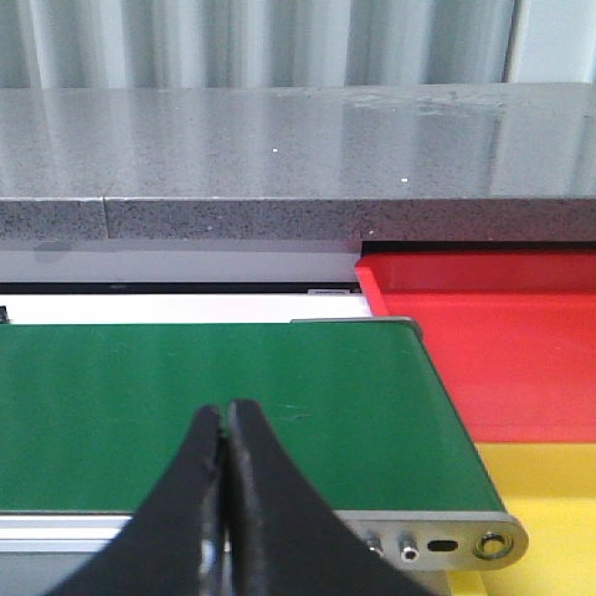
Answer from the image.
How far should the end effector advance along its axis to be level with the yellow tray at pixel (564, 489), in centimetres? 17.5 cm ahead.
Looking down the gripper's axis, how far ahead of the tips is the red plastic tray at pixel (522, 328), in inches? Approx. 13.8 in.
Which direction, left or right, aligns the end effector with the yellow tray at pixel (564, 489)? Right, I think.
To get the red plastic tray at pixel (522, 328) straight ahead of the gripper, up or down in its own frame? Move the gripper down.
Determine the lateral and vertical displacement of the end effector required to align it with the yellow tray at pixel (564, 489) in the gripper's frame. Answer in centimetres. The gripper should go 17.9 cm to the right and 14.9 cm down.
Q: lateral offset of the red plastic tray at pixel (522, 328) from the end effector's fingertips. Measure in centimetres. 23.3 cm to the right.
